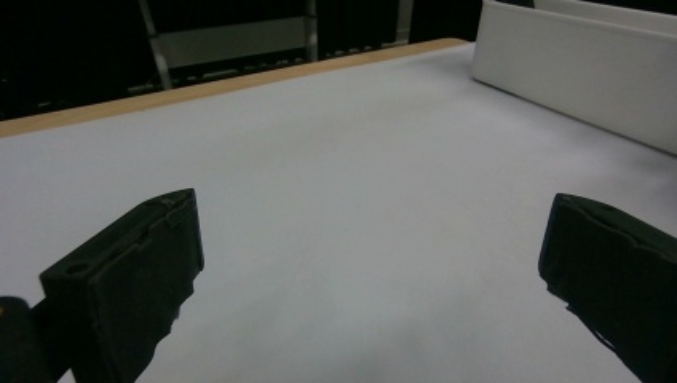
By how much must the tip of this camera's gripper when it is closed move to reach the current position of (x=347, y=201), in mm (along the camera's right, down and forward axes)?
(-3, 0, 143)

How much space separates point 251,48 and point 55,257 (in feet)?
5.628

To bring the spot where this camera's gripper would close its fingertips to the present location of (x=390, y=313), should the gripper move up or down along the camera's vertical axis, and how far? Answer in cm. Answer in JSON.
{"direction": "down", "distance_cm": 5.7}

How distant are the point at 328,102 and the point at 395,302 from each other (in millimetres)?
266

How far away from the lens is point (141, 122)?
35.0cm

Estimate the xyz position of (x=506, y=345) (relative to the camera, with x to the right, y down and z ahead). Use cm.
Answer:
(8.4, 7.6, 17.1)

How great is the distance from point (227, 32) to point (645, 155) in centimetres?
169.6

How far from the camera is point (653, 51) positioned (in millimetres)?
300

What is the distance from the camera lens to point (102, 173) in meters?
0.280

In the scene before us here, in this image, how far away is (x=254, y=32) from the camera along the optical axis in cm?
169.1

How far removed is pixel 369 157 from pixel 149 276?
25.2 centimetres

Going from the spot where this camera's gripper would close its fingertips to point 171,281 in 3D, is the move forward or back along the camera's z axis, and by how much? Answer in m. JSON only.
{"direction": "back", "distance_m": 0.040}

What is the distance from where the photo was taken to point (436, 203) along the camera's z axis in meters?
0.258

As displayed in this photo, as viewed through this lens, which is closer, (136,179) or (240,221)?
(240,221)

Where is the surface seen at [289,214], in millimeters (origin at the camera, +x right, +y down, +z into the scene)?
(-34, 16, 245)

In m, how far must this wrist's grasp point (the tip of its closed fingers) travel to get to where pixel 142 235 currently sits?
0.067

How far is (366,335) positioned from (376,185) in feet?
0.414

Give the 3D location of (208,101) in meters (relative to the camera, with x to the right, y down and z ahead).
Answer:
(-0.148, -0.103, 0.393)

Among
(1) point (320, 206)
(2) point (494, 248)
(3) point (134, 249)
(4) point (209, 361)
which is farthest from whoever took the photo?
(1) point (320, 206)

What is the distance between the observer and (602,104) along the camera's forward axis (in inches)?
13.63

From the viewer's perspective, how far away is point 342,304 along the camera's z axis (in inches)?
7.40

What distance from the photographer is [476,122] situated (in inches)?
14.32

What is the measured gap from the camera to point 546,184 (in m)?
0.280

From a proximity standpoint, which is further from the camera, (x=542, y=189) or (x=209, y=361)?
(x=542, y=189)

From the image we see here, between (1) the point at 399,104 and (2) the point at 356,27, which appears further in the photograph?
(2) the point at 356,27

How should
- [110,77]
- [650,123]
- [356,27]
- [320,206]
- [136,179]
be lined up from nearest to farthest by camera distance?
[320,206] → [136,179] → [650,123] → [110,77] → [356,27]

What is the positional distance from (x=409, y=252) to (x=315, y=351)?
8.5 centimetres
